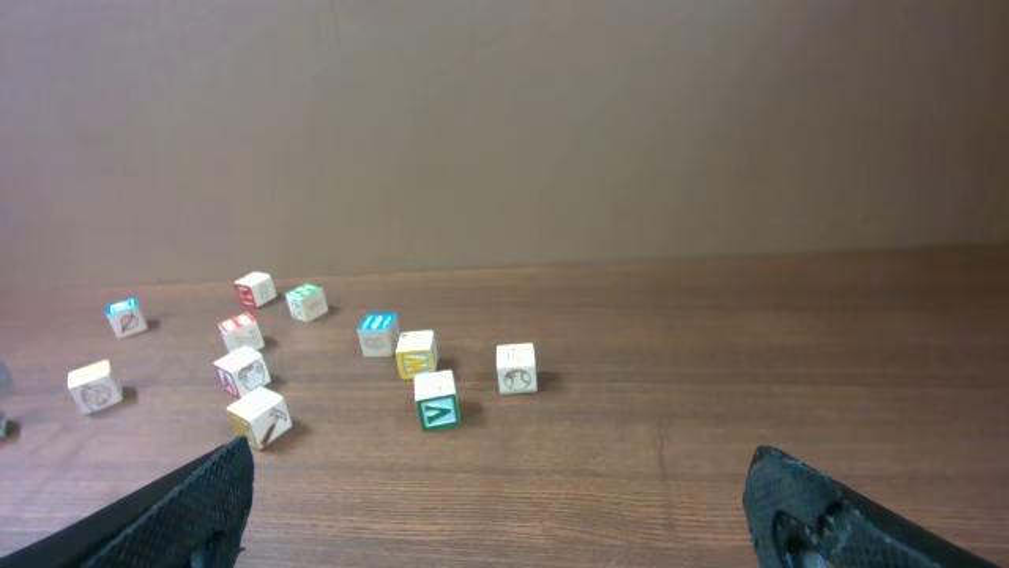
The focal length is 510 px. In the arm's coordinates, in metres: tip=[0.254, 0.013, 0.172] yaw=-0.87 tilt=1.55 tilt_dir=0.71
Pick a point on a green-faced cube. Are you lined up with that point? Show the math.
Green-faced cube: at (435, 399)
Spot straight below the gripper: below the picture
Offset right in the picture ≈ -0.062 m
Offset up in the picture ≈ 0.225 m
Picture right, in the arm's axes = (cos(yaw), sin(yaw)) = (cos(-0.87), sin(-0.87)) = (0.645, -0.764)
Picture up, in the arm's axes = (-sin(yaw), cos(yaw)) = (0.764, 0.645)
Move = offset right * picture right + offset up * picture up = -0.062 * (0.645, -0.764) + 0.225 * (0.764, 0.645) = (0.132, 0.192) m
New position = tip + move = (0.254, 0.013) + (0.132, 0.192) = (0.386, 0.205) m
Distance to move = sqrt(0.132^2 + 0.192^2) = 0.233 m
Lined up (within 0.02 m)? 0.233 >= 0.02, so no
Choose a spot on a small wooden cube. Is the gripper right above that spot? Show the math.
Small wooden cube: at (257, 412)
Spot straight below the gripper: below the picture
Offset right in the picture ≈ -0.191 m
Offset up in the picture ≈ 0.219 m
Picture right, in the arm's axes = (cos(yaw), sin(yaw)) = (cos(-0.87), sin(-0.87)) = (0.645, -0.764)
Picture up, in the arm's axes = (-sin(yaw), cos(yaw)) = (0.764, 0.645)
Move = offset right * picture right + offset up * picture up = -0.191 * (0.645, -0.764) + 0.219 * (0.764, 0.645) = (0.044, 0.287) m
New position = tip + move = (0.254, 0.013) + (0.044, 0.287) = (0.298, 0.300) m
Distance to move = sqrt(0.044^2 + 0.287^2) = 0.290 m
Lined up (within 0.02 m)? 0.290 >= 0.02, so no
